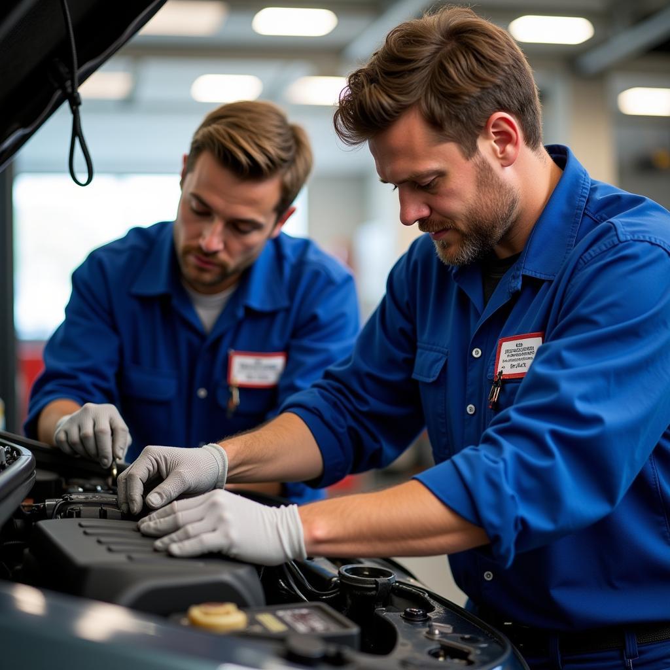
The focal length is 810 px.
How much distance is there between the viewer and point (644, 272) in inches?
39.9

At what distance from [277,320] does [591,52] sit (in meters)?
4.96

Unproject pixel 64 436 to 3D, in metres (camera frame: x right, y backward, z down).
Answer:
(-0.50, -1.48, 0.19)

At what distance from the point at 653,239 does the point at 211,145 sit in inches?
40.9

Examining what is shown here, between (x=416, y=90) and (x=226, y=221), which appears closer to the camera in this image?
(x=416, y=90)

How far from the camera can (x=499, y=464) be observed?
2.97 feet

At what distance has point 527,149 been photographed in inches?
49.4

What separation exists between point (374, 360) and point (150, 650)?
0.93 m

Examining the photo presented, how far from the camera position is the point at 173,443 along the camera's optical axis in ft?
6.29

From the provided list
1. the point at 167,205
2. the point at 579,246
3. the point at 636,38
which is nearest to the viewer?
the point at 579,246

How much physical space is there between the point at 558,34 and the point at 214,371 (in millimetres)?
4589

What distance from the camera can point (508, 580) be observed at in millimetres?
1143

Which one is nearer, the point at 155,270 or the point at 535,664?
the point at 535,664

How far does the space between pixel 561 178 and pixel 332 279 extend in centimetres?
84

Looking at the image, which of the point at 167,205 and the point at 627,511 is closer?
the point at 627,511

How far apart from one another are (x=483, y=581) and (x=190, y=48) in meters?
5.34

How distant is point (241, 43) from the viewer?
573 centimetres

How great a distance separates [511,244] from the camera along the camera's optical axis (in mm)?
1301

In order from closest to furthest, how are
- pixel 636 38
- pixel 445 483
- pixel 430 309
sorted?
pixel 445 483, pixel 430 309, pixel 636 38

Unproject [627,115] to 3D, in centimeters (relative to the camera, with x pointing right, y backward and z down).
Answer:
(268, -741, -202)

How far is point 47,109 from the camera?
1396 millimetres

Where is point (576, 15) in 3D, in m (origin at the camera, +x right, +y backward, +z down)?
(1.57, -5.26, -2.09)

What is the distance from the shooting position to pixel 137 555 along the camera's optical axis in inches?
32.4
